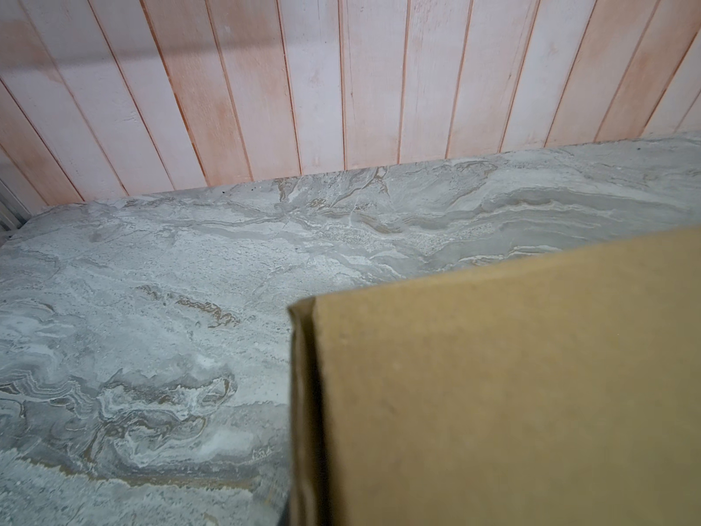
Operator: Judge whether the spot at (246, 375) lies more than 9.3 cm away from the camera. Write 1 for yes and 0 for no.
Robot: 1
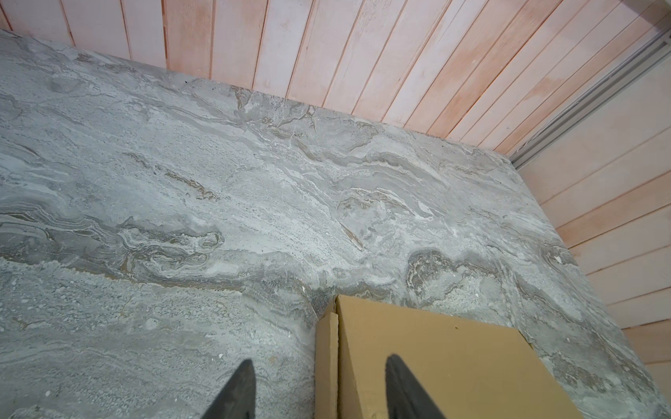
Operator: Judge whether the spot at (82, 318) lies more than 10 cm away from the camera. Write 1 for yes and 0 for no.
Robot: 1
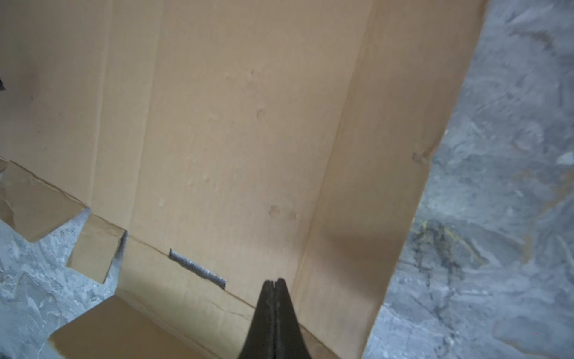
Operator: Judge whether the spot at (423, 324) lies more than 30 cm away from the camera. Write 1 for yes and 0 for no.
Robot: 0
